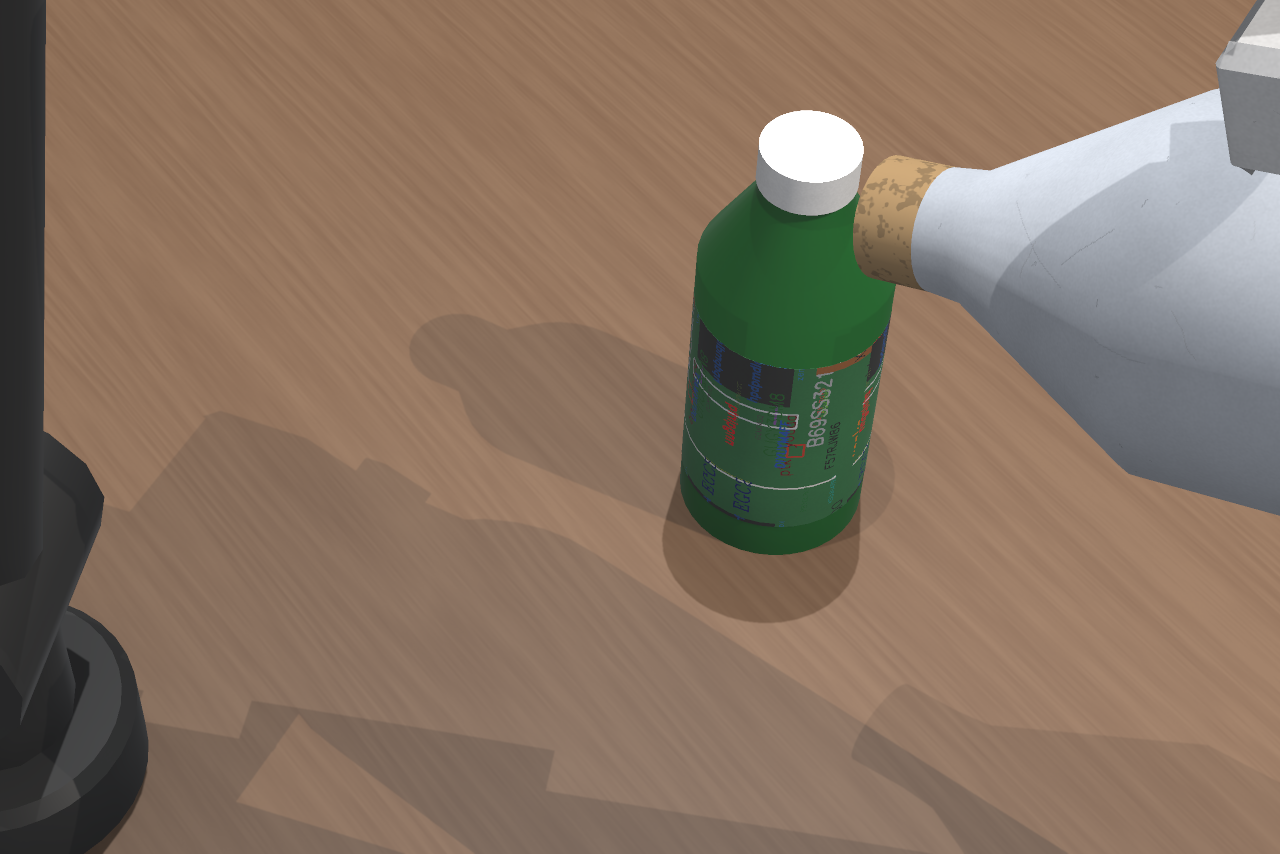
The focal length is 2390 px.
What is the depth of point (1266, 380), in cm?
47.5
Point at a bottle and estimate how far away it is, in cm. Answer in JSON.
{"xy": [784, 348], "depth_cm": 70.4}
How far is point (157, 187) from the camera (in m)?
0.880
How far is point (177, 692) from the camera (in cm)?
73.7
